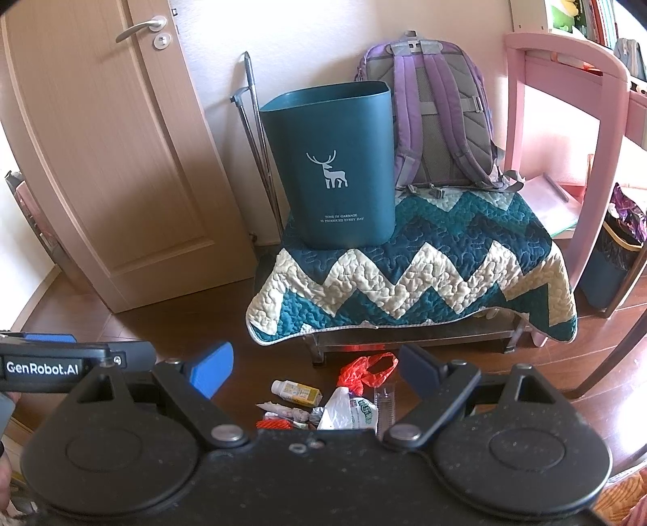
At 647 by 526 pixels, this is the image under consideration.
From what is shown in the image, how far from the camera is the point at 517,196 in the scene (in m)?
0.62

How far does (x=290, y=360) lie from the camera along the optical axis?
0.87 metres

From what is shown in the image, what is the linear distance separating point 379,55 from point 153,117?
26.07 inches

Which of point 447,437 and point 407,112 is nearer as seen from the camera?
point 447,437

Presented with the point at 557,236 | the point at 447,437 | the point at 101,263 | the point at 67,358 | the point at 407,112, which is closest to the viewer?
the point at 447,437

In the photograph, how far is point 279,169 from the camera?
0.50 metres

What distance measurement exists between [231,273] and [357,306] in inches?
26.69

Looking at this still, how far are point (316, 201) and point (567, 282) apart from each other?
0.55 metres

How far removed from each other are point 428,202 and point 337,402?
523 mm

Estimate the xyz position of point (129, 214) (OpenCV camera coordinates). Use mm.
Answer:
(-663, -206, 890)

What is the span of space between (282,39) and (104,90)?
0.55 meters

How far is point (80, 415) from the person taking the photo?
0.05m

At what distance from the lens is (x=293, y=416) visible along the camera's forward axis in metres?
0.69

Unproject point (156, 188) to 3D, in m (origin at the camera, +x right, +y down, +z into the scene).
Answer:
(-0.533, -0.280, 0.857)

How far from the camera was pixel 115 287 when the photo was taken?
1.07m

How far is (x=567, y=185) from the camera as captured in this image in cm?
77.6

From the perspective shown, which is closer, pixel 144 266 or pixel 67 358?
pixel 67 358

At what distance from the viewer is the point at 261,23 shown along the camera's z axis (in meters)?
0.62

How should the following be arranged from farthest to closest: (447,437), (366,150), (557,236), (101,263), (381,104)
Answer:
(101,263), (557,236), (366,150), (381,104), (447,437)

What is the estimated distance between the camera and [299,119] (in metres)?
0.40

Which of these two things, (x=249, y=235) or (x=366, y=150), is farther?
(x=249, y=235)

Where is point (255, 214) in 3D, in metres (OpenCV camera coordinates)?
(-0.232, -0.218, 1.085)

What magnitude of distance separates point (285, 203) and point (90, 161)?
715mm
